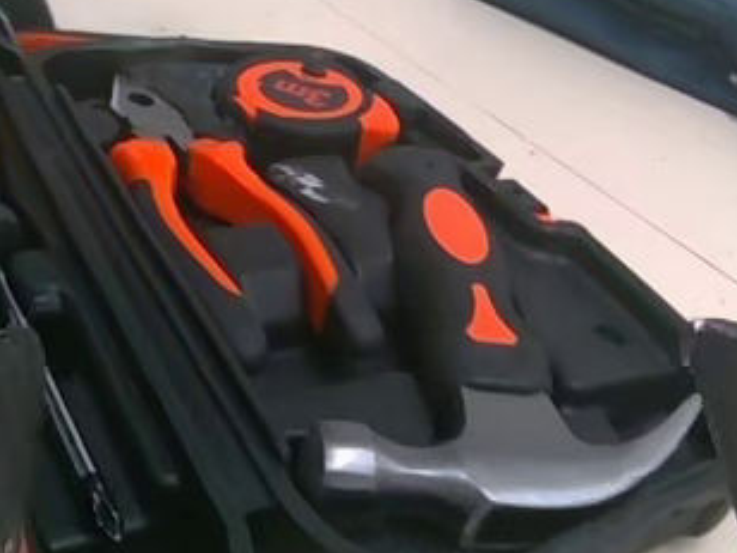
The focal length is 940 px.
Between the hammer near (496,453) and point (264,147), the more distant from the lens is point (264,147).
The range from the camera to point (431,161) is 0.313 m.
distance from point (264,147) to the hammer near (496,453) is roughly 0.146 m
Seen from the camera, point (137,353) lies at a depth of 0.204 m.
